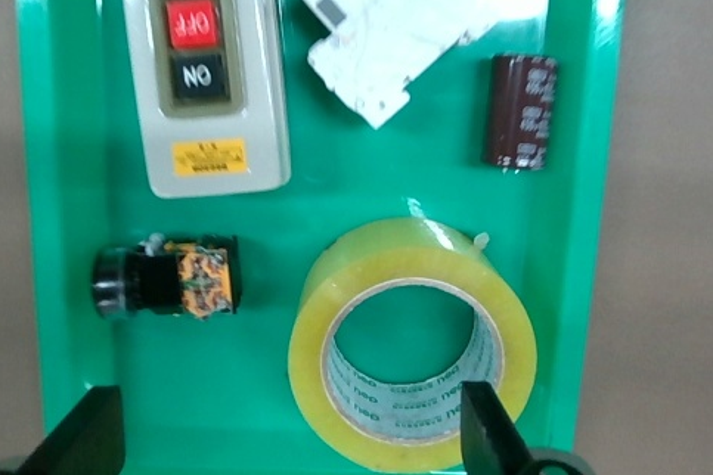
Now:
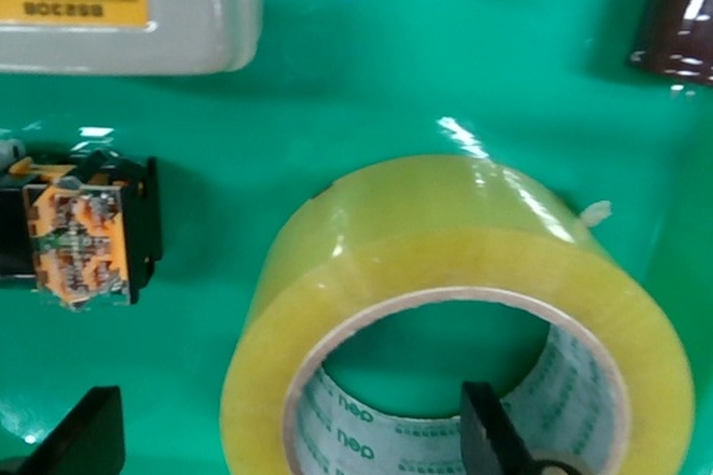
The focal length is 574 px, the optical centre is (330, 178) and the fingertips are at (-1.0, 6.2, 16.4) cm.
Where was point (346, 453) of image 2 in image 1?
[360, 398]
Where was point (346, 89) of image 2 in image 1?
[337, 188]
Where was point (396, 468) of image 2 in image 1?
[391, 407]
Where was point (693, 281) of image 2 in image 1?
[543, 275]
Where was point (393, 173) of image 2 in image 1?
[367, 230]
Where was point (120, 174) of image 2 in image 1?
[221, 244]
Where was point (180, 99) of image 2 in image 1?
[250, 202]
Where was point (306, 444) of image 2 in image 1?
[335, 385]
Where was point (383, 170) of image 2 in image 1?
[362, 228]
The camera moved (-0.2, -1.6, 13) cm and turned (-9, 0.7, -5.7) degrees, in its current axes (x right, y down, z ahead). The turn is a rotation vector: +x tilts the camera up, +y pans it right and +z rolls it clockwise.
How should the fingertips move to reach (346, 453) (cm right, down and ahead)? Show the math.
Same point in image 1: (360, 398)
Lens distortion: small
Corrected for the turn = (360, 398) rotated by (9, -0.7, 5.7) degrees = (335, 301)
Shift in y = 301 - 453 = -152 px
Pixels from centre = 301 - 178 = 123 px
Depth = (focal length * move down - pixels from centre * move ahead) / shift = (574 * (-1.6) - 123 * 13) / (-152) = (-918.4 - 1599) / (-152) = -2517.4 / (-152) = 16.6 cm
Right of the camera = (x - centre x) * depth / focal length = (346 - 330) * 16.6 / 574 = 0.5 cm
Down from the camera = (y - centre y) * depth / focal length = (453 - 178) * 16.6 / 574 = 8.0 cm
From the fingertips = (right, down, depth) - fingertips = (0.5, 8.0, 16.6) - (-1.0, 6.2, 16.4) = (1.5, 1.8, 0.2) cm
Between the fingers? no
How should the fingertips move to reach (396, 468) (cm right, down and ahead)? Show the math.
Same point in image 1: (391, 407)
Lens distortion: small
Corrected for the turn = (391, 407) rotated by (9, -0.7, 5.7) degrees = (364, 312)
Shift in y = 312 - 468 = -156 px
Pixels from centre = 312 - 178 = 134 px
Depth = (focal length * move down - pixels from centre * move ahead) / shift = (574 * (-1.6) - 134 * 13) / (-156) = (-918.4 - 1742) / (-156) = -2660.4 / (-156) = 17.1 cm
Right of the camera = (x - centre x) * depth / focal length = (396 - 330) * 17.1 / 574 = 2.0 cm
Down from the camera = (y - centre y) * depth / focal length = (468 - 178) * 17.1 / 574 = 8.6 cm
From the fingertips = (right, down, depth) - fingertips = (2.0, 8.6, 17.1) - (-1.0, 6.2, 16.4) = (3.0, 2.4, 0.7) cm
Between the fingers? no
